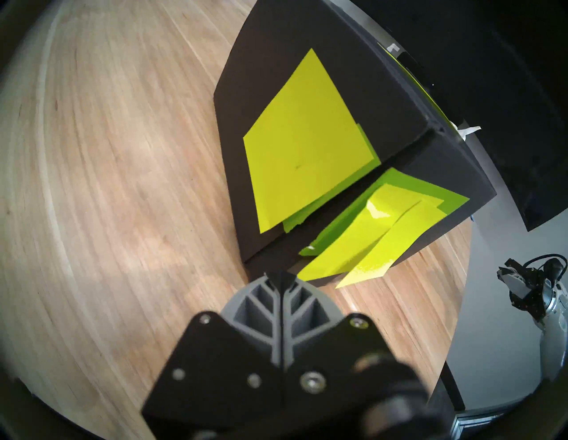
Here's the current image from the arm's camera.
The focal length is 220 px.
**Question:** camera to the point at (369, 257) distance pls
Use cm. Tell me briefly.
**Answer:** Around 13.9cm.

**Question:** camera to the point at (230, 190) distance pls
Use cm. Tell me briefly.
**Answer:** Around 19.4cm.

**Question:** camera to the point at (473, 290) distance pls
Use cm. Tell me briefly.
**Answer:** Around 115.3cm.

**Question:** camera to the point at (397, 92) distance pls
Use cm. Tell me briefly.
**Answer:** Around 6.9cm.

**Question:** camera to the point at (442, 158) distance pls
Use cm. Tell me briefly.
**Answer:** Around 7.7cm.

